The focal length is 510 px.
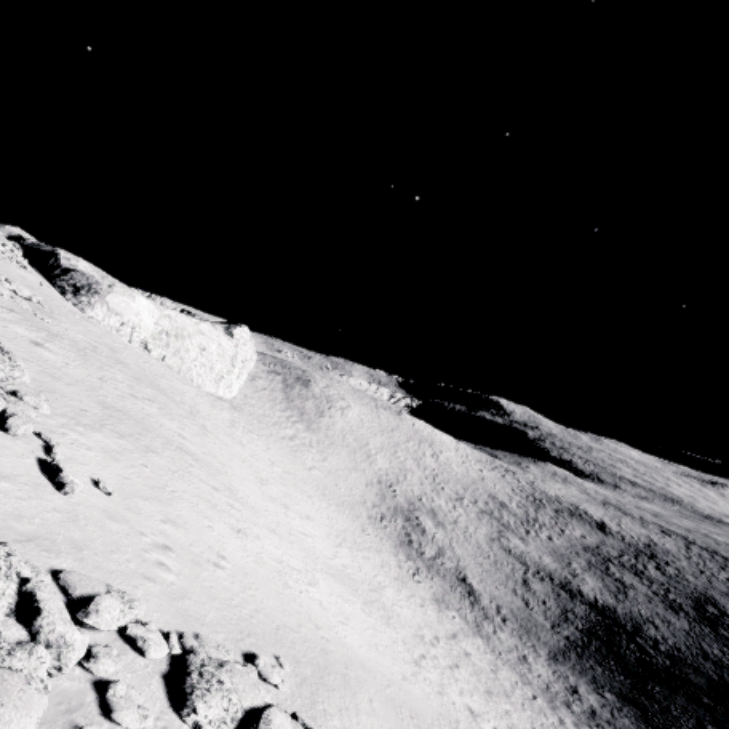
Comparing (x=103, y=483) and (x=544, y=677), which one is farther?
(x=544, y=677)

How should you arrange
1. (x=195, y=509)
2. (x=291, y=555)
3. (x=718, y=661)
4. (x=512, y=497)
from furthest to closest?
1. (x=512, y=497)
2. (x=718, y=661)
3. (x=291, y=555)
4. (x=195, y=509)

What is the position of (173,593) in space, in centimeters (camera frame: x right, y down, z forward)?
(-491, 590, 1268)

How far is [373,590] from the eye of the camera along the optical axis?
32.7 meters

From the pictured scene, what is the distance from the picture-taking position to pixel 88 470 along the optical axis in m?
15.0

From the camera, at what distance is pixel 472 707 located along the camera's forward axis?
25.3 metres

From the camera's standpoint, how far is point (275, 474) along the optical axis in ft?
139

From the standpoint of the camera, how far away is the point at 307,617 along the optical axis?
18736mm

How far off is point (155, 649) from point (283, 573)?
11483 millimetres

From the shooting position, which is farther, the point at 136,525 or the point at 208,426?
the point at 208,426

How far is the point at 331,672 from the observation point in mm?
16156

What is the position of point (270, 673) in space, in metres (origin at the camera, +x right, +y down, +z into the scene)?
(-2.38, 7.80, 12.59)

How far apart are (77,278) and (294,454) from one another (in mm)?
26114

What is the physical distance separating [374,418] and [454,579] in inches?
1340

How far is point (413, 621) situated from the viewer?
3300 centimetres

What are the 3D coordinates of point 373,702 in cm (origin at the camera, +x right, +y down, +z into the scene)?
(24, 1112, 1664)

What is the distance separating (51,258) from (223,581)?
3633 centimetres

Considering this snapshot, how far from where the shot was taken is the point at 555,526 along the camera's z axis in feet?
234

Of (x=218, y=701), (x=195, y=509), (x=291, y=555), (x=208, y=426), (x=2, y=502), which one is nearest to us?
(x=218, y=701)

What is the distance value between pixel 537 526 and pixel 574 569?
10.4m

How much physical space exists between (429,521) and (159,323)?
3504cm

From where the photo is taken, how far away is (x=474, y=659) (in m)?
33.6
